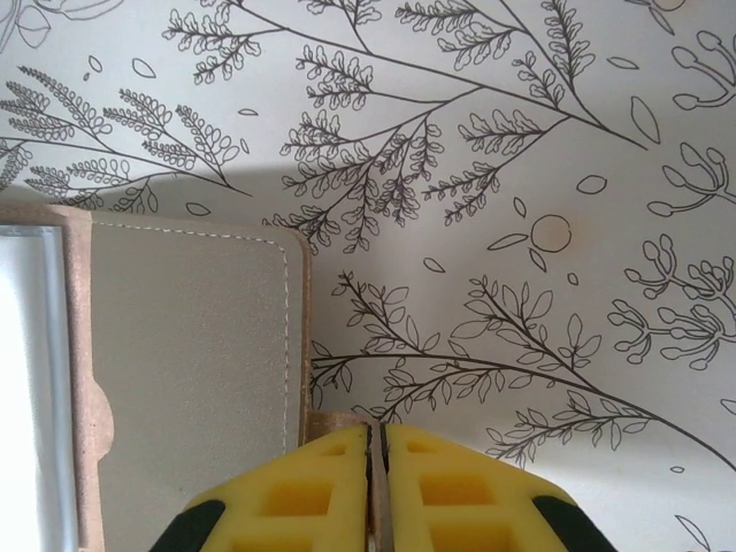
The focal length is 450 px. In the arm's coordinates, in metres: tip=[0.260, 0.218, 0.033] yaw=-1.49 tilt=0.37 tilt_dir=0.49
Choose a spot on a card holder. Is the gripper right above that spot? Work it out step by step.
Card holder: at (184, 368)
Going straight down, the gripper lands at: (388, 406)
Gap right in the image ≈ -0.048 m
Gap up in the image ≈ 0.013 m
Image right, in the arm's axes = (cos(yaw), sin(yaw)) = (cos(-1.49), sin(-1.49)) = (0.081, -0.997)
Image up, in the arm's axes = (-sin(yaw), cos(yaw)) = (0.997, 0.081)
Move = gap right × image right + gap up × image up = -0.048 × (0.081, -0.997) + 0.013 × (0.997, 0.081) = (0.009, 0.049) m
Goal = tip + move = (0.260, 0.218) + (0.009, 0.049) = (0.269, 0.267) m
Length of the move = √(0.009² + 0.049²) = 0.050 m
Lined up (within 0.02 m)? 0.050 ≥ 0.02, so no
